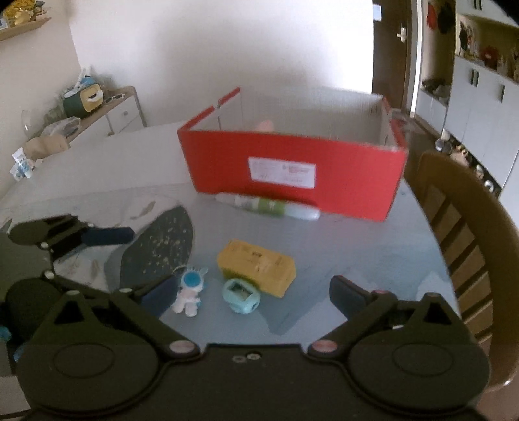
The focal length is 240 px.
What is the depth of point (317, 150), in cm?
23.1
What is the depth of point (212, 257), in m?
0.265
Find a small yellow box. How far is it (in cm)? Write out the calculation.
Position in the image: (271, 271)
Edges: (219, 253), (292, 280)
Size in pixels = sqrt((292 - 219)^2 + (280 - 253)^2) = 78 px
Actual size: about 7.4 cm
Depth = focal length * actual size / size in pixels = 240 * 7.4 / 78 = 22.8 cm
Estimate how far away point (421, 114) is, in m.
2.028
